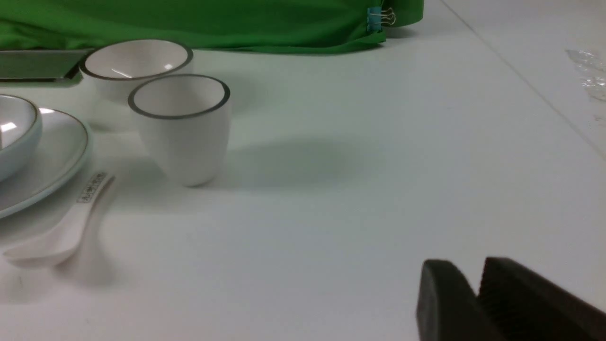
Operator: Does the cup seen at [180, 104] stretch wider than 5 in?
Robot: No.
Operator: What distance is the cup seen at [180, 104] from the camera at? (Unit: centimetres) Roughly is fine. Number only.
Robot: 38
